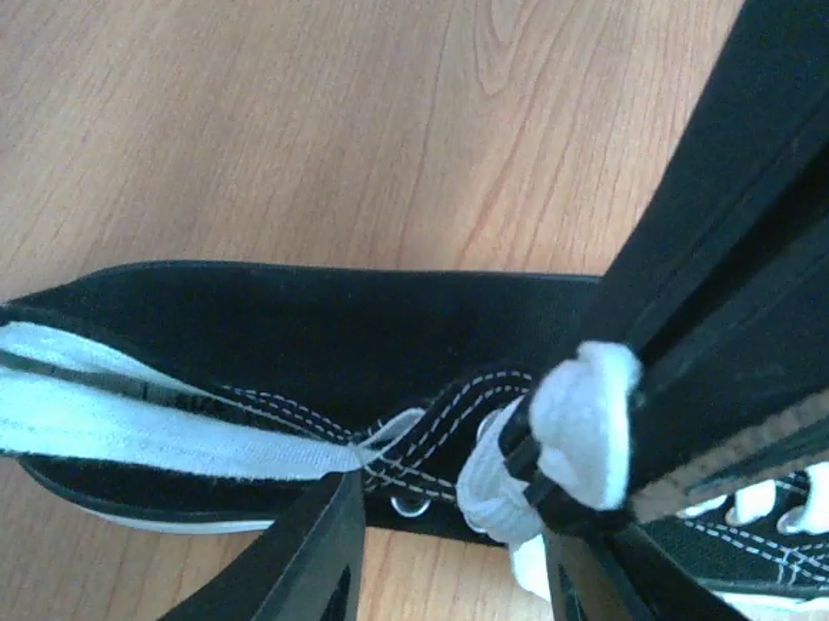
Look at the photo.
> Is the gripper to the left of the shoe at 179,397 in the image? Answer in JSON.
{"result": false}
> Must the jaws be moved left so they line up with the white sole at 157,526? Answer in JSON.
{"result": true}
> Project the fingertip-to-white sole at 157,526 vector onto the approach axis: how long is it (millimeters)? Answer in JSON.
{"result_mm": 16}
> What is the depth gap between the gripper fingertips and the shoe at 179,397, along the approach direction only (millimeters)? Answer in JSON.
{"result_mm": 20}
